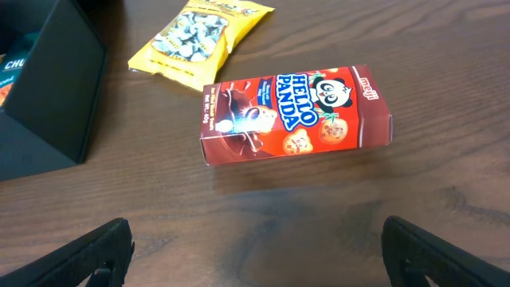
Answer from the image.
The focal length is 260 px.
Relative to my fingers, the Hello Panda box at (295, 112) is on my right.
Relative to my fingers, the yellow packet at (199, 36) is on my left.
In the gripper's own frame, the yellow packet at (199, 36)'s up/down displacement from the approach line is 2.3 in up.
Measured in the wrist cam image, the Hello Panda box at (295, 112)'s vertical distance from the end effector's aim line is 0.5 in up.
